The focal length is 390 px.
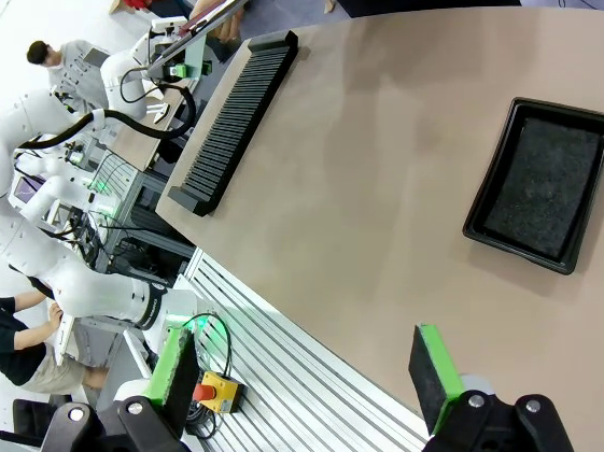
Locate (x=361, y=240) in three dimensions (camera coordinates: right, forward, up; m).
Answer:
(0.084, 0.548, -0.021)

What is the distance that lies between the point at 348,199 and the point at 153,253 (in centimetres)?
229.3

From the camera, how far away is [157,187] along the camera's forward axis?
1937 millimetres

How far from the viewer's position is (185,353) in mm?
125

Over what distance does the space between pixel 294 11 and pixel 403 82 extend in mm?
2725

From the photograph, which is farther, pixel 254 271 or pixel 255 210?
pixel 255 210

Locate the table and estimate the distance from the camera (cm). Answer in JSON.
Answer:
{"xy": [376, 174], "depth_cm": 57.1}

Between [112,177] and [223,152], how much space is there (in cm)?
160.9

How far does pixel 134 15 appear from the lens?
373.8cm

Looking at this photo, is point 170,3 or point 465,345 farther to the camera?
point 170,3

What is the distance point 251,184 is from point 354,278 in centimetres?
34.7

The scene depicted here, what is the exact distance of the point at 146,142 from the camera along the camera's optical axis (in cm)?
190.9

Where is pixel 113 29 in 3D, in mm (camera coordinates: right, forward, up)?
(-2114, 3643, 2226)

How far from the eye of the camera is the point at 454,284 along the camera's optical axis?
0.43m

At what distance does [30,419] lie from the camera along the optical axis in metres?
2.06

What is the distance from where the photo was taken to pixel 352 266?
543 mm

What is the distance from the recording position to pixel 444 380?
0.10 meters
